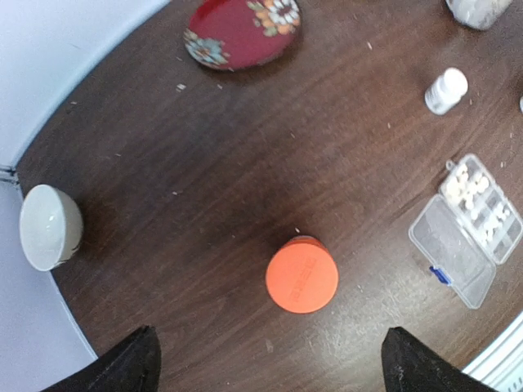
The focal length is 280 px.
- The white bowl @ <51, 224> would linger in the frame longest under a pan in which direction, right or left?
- Left.
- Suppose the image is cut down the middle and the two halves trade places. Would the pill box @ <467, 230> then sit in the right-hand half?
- No.
